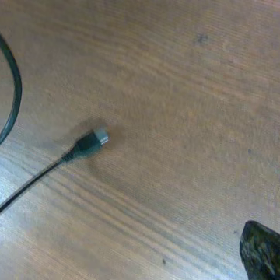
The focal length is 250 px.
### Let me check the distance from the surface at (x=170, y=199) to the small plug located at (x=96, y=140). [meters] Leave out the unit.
0.10

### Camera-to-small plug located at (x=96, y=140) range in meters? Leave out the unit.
0.28

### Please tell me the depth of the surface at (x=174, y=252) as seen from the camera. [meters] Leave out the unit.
0.26

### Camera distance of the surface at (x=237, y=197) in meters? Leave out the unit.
0.26

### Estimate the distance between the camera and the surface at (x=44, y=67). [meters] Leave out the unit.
0.29

